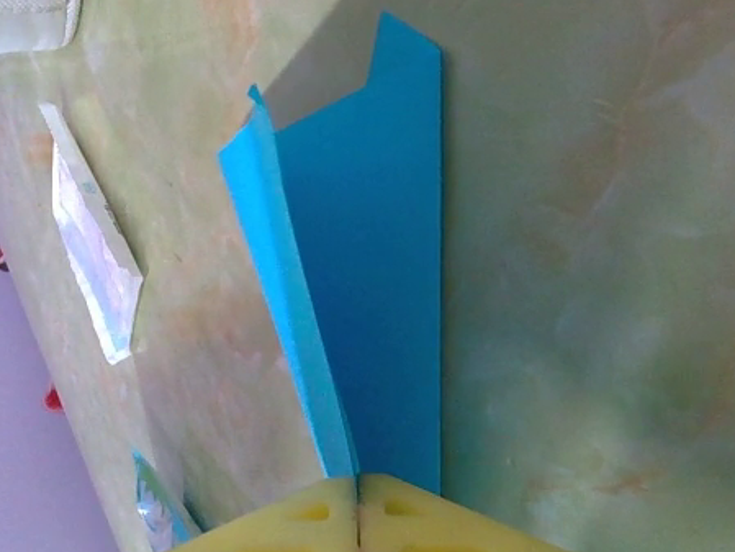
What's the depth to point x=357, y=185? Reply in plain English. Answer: Relative to the camera, point x=357, y=185 sits at a depth of 110 millimetres.
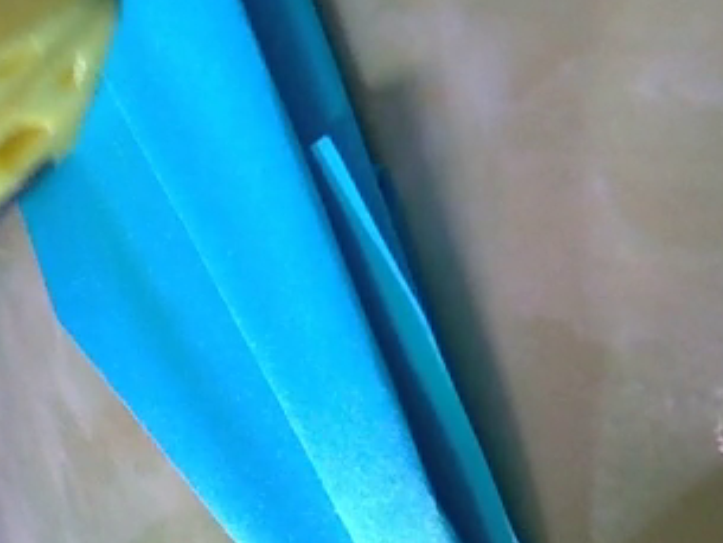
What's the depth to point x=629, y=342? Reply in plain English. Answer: Relative to the camera, point x=629, y=342 sits at a depth of 63 millimetres.
